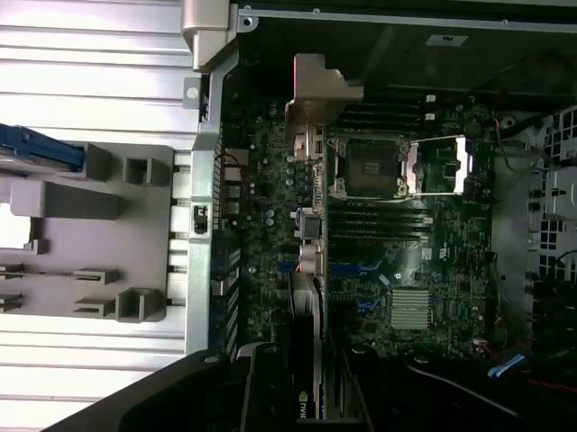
distance from camera to point column 97, row 121? Measure in inches.
=> 16.7 inches.
What's the range from the camera to point column 183, row 383? Measure in inches.
=> 3.5 inches.
From the camera's point of view, is point column 143, row 92 or point column 248, row 414 farther away?
=> Point column 143, row 92.
Which is nearer in depth, point column 34, row 210 or point column 67, row 357?
=> Point column 34, row 210.
